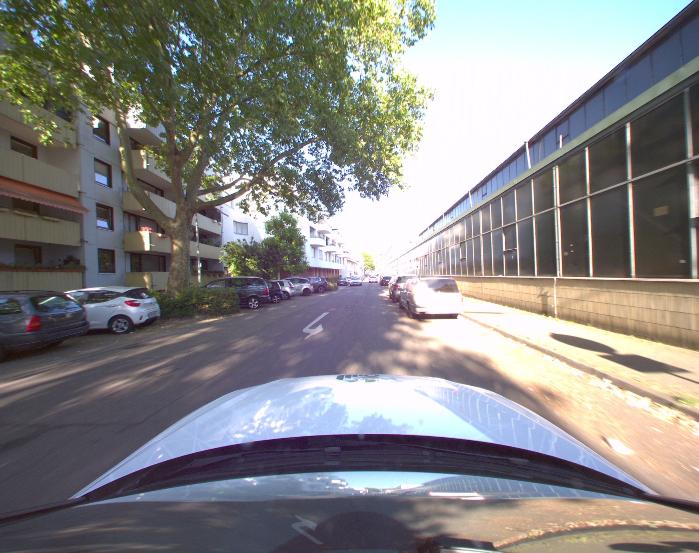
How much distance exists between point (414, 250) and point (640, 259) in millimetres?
26334

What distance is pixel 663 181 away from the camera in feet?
15.0

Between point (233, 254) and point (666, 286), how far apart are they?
26176 millimetres

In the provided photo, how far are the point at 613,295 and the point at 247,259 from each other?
78.5 ft

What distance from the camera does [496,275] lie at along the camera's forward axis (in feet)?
35.8

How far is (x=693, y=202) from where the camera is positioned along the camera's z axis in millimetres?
4232

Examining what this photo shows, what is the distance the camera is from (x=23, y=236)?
12269 millimetres

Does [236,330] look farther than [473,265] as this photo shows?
No

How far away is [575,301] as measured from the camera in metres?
6.61

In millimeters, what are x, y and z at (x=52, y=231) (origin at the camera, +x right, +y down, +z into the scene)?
(-15659, -2215, 13574)

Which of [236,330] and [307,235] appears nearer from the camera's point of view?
[236,330]

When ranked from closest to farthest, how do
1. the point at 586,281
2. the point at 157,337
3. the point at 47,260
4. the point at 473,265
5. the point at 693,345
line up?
the point at 693,345
the point at 586,281
the point at 157,337
the point at 473,265
the point at 47,260

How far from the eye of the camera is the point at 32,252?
1454 cm

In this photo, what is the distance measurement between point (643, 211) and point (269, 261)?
26509mm

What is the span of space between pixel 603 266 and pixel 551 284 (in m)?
1.69

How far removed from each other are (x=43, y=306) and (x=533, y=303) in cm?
1297

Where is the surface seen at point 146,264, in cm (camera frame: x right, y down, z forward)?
(-1759, -87, 2213)

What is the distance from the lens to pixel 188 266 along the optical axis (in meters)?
12.2

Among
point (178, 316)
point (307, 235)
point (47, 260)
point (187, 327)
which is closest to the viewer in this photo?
point (187, 327)

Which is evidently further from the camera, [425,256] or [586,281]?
[425,256]

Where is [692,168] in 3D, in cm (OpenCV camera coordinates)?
(544, -168, 420)

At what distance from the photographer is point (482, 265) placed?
482 inches

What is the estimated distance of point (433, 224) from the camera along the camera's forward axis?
145 feet
